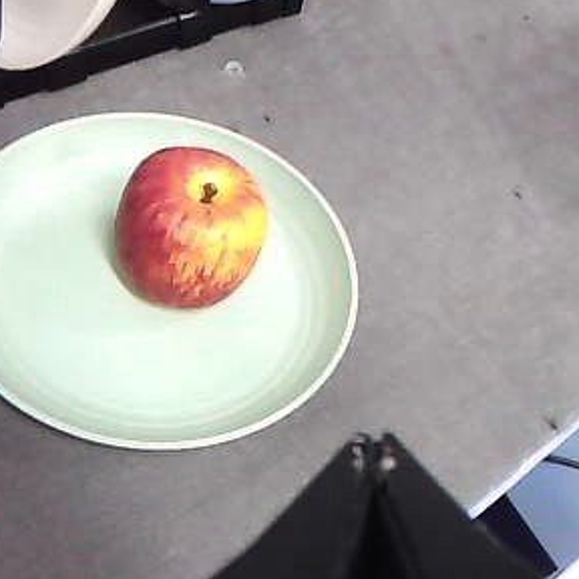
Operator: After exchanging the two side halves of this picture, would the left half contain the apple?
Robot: No
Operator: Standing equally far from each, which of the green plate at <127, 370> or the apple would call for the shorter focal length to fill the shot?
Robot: The green plate
